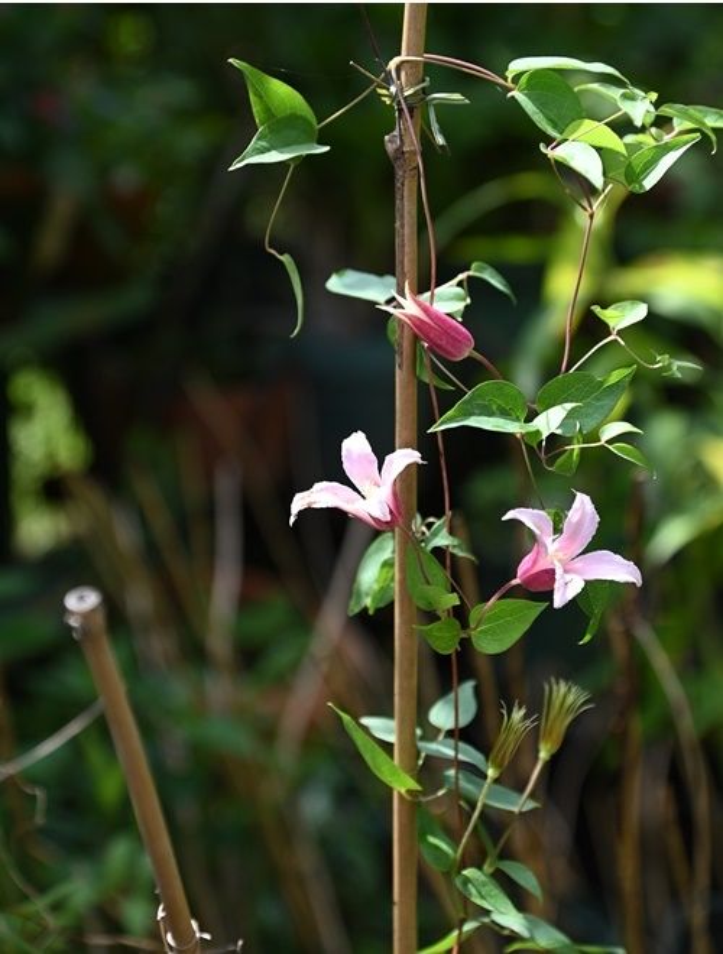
depth of the green leaf seen at column 561, row 65 - 843 millimetres
grip width for the flower bud seen at column 433, row 327 - 14 millimetres
distance the green leaf seen at column 561, row 65 to the flower bud seen at column 433, row 327 - 113 millimetres
dist the bamboo stake seen at column 133, row 766 to the pink clematis flower seen at column 566, row 554 - 215 millimetres
the flower bud seen at column 433, row 327 z distance from camera - 850 millimetres
the pink clematis flower seen at column 566, row 554 width - 60 millimetres
